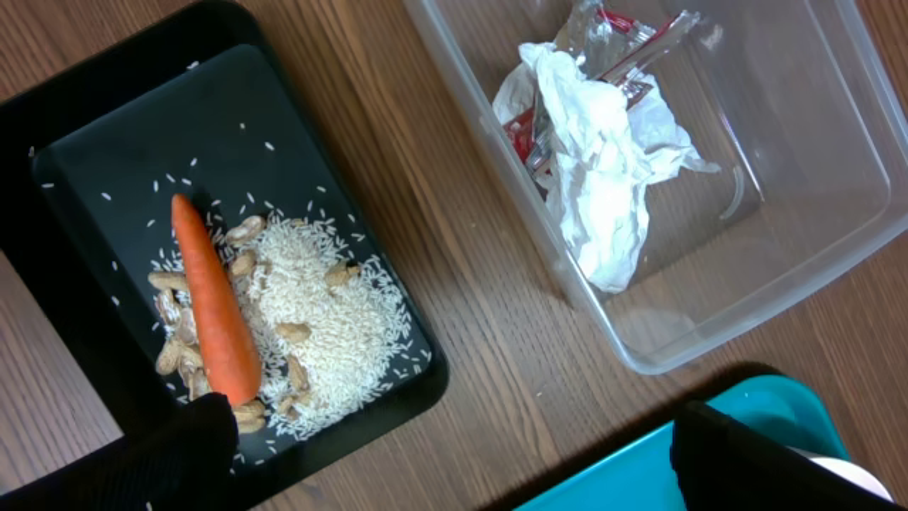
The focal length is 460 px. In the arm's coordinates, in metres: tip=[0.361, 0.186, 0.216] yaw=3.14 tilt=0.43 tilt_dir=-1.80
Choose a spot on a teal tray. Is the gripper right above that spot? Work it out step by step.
Teal tray: pixel (629, 481)
Spot straight below the gripper: (420, 293)
Offset right in the picture ≈ 0.151 m
Offset up in the picture ≈ -0.137 m
Picture right, in the arm's axes = (cos(yaw), sin(yaw)) = (cos(3.14), sin(3.14)) = (-1.000, 0.002)
Picture up, in the arm's axes = (-sin(yaw), cos(yaw)) = (-0.002, -1.000)
Move = offset right * picture right + offset up * picture up = 0.151 * (-1.000, 0.002) + (-0.137) * (-0.002, -1.000) = (-0.151, 0.137) m
Target = tip + move = (0.361, 0.186) + (-0.151, 0.137) = (0.210, 0.323) m
Length of the move = sqrt((-0.151)^2 + 0.137^2) = 0.204 m
Lined up (within 0.02 m)? 0.204 >= 0.02, so no
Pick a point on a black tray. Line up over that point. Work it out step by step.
Black tray: pixel (111, 128)
Spot straight below the gripper: (420, 293)
Offset right in the picture ≈ -0.198 m
Offset up in the picture ≈ 0.106 m
Picture right, in the arm's axes = (cos(yaw), sin(yaw)) = (cos(3.14), sin(3.14)) = (-1.000, 0.002)
Picture up, in the arm's axes = (-sin(yaw), cos(yaw)) = (-0.002, -1.000)
Move = offset right * picture right + offset up * picture up = -0.198 * (-1.000, 0.002) + 0.106 * (-0.002, -1.000) = (0.198, -0.106) m
Target = tip + move = (0.361, 0.186) + (0.198, -0.106) = (0.559, 0.080) m
Length of the move = sqrt(0.198^2 + (-0.106)^2) = 0.225 m
Lined up to begin with (within 0.02 m)? 0.225 >= 0.02, so no
